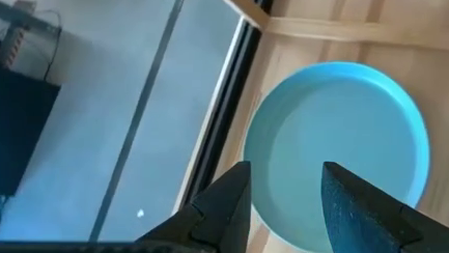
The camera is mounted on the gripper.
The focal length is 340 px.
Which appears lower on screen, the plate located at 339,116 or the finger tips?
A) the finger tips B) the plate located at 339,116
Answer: A)
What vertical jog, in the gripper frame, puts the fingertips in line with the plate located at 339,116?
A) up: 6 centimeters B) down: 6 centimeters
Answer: B)
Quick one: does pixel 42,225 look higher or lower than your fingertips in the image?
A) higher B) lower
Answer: B)
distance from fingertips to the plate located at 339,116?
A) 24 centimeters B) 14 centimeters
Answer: A)
